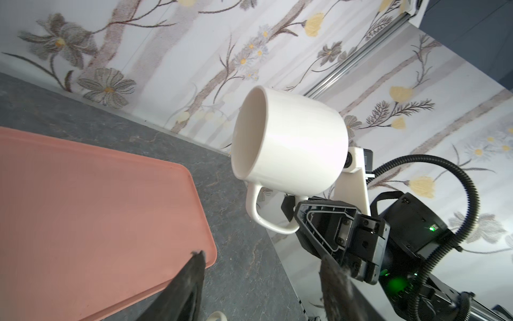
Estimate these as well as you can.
**Question:** What planar move lines the claw up with the plain white ceramic mug at (x=289, y=143), no forward motion? Measure in inches.
**Answer:** 0.9 in right and 1.3 in up.

**Question:** how far forward along the gripper's pointing direction is the pink tray at (x=104, y=225) relative to the finger tips
Measure in inches.
**Answer:** 6.1 in.

**Question:** What side-to-side motion aligns the claw with the white handle at (x=291, y=229)? Measure in inches.
**Answer:** 1.2 in right.

**Question:** Exercise: find the lateral displacement from the fingertips to the pink tray at (x=104, y=225). Measure in inches.
**Answer:** 10.0 in left.

**Question:** how far forward along the gripper's pointing direction is the white handle at (x=291, y=229) relative to the finger tips
Measure in inches.
**Answer:** 2.9 in.

